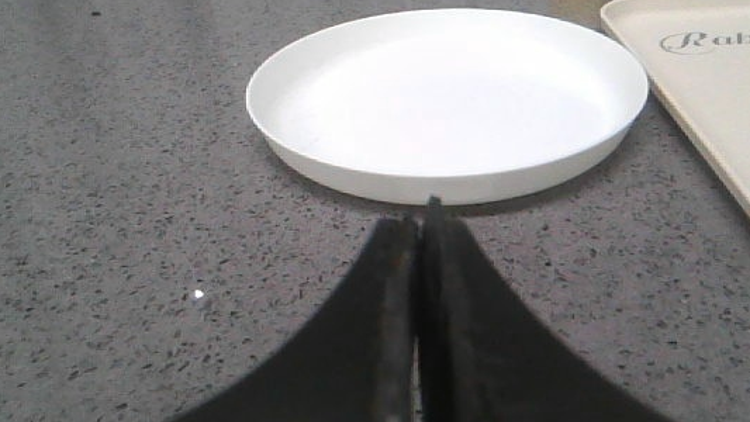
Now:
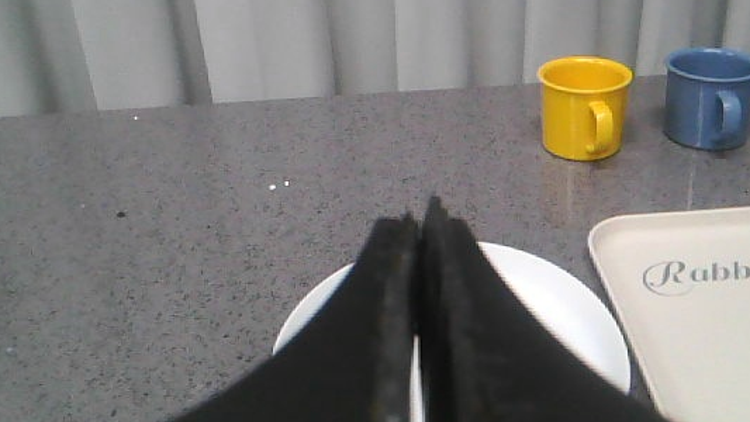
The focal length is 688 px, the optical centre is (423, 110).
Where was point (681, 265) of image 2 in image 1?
[703, 34]
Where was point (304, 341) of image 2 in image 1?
on the gripper
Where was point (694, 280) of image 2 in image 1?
[717, 44]
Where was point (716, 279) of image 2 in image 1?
[742, 43]
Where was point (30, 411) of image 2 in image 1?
out of view
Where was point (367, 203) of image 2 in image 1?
[361, 6]
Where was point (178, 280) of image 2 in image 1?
[153, 56]
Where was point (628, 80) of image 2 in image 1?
out of view
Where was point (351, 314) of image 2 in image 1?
on the gripper
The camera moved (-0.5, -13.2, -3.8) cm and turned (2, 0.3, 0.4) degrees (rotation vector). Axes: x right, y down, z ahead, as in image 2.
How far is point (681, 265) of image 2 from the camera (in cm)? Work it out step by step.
In image 1: (703, 34)
Lens distortion: small
Corrected for the turn = (703, 34) rotated by (-2, -0.3, -0.4) degrees = (697, 56)
Shift in y = 56 - 265 = -209 px
Pixels from centre = 56 - 110 = -54 px
Depth = (focal length * move down - pixels from centre * move ahead) / shift = (688 * (-13.2) - (-54) * (-3.8)) / (-209) = (-9081.6 - 205.2) / (-209) = -9286.8 / (-209) = 44.4 cm
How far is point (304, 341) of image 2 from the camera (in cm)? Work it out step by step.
In image 1: it moves with the camera, so can't triangulate
Estimated depth ≈ 7.9 cm
